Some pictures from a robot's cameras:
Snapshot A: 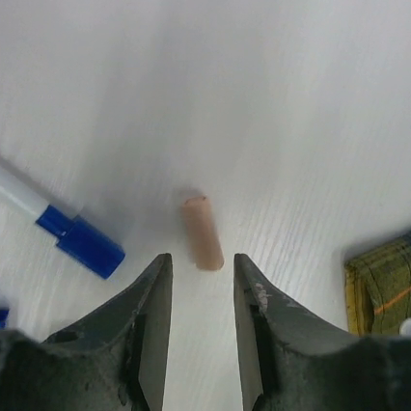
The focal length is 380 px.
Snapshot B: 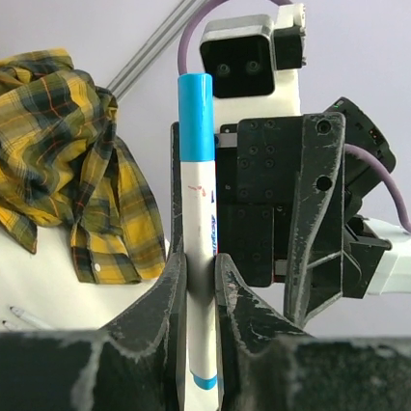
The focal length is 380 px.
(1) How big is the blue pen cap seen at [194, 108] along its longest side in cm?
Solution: 3.0 cm
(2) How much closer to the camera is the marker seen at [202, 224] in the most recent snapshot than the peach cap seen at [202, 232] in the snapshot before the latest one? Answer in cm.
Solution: 2.1 cm
